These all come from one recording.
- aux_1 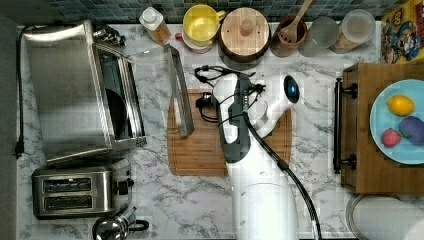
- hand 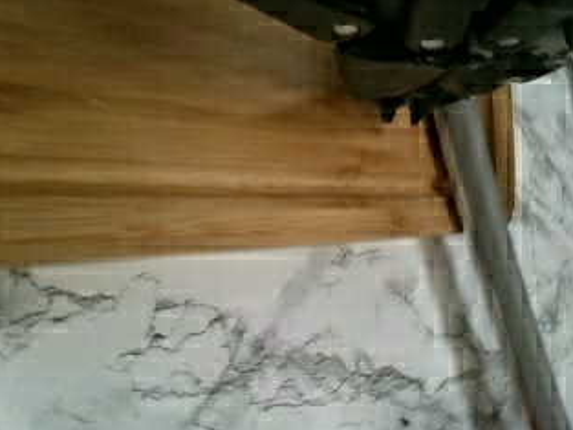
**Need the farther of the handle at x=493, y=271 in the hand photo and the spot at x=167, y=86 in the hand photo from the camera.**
The handle at x=493, y=271 in the hand photo.

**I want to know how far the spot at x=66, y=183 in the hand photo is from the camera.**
137 mm.

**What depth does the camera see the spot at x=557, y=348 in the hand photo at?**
292 mm.

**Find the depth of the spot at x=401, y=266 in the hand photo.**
228 mm.

